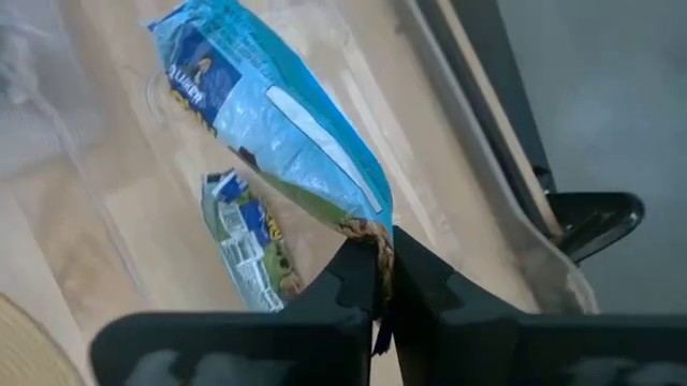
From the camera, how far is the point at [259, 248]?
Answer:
~21.9 cm
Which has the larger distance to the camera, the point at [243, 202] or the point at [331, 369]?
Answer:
the point at [243, 202]
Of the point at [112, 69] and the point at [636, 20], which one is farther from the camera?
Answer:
the point at [636, 20]
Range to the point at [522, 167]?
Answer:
~24.7 cm
